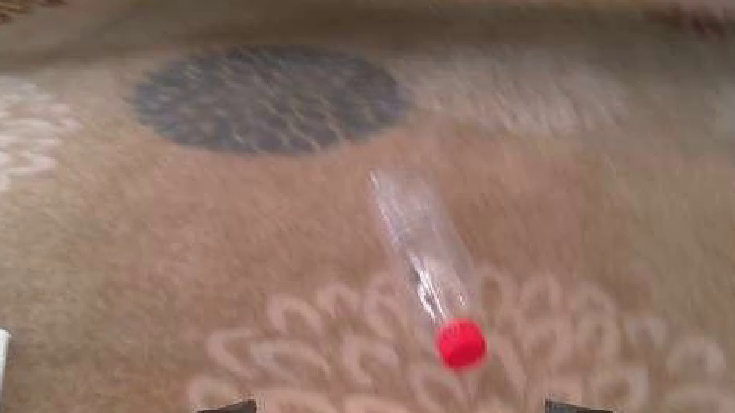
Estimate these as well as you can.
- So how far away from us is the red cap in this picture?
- 39.3 centimeters
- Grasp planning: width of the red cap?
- 3.0 centimeters
